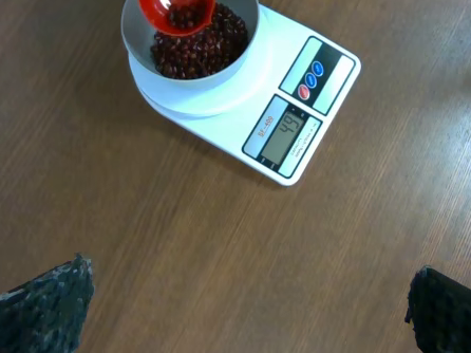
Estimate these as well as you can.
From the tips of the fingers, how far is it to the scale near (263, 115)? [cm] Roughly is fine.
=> 26cm.
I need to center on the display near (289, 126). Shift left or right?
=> Right.
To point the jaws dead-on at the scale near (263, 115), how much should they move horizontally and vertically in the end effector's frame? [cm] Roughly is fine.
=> Right: 1cm / down: 4cm.
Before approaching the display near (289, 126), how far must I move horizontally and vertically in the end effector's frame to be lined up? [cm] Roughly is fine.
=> Right: 3cm / down: 4cm.
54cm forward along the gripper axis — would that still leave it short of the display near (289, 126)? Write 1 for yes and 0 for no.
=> 0
